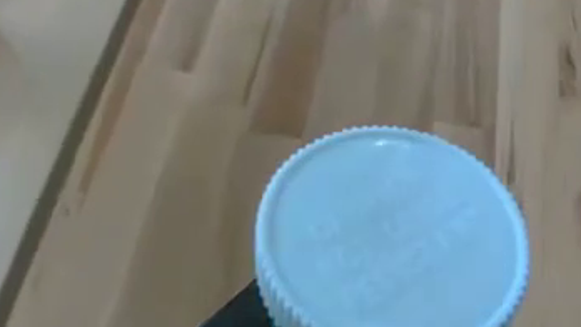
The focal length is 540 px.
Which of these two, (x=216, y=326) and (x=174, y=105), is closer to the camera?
(x=216, y=326)

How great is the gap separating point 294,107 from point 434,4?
150mm

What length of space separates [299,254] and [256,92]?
352 millimetres

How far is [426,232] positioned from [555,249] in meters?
0.32

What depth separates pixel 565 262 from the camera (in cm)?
33.1

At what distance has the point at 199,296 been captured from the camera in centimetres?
32.8

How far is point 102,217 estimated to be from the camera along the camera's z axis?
0.36 m

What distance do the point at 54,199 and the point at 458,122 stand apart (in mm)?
280

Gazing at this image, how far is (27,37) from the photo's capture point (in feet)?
0.78

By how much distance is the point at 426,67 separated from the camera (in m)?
0.41

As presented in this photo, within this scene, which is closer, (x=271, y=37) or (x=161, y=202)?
(x=161, y=202)

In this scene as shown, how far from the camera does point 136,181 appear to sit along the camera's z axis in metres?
0.37

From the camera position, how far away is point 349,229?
6.1cm

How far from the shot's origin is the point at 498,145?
1.233 ft

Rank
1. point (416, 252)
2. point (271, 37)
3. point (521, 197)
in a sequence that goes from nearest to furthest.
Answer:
point (416, 252), point (521, 197), point (271, 37)

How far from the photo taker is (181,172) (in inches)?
14.66

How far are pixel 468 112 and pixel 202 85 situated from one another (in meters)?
0.19

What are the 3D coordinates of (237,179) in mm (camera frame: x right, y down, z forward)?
(-36, 11, 368)

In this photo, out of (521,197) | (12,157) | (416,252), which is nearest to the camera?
(416,252)

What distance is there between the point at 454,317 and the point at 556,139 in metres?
0.36

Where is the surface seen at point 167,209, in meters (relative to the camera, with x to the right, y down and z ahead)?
(-0.081, 0.031, 0.358)

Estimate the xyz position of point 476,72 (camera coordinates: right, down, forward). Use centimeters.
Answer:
(13.9, -6.7, 40.8)

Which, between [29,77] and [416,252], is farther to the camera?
[29,77]
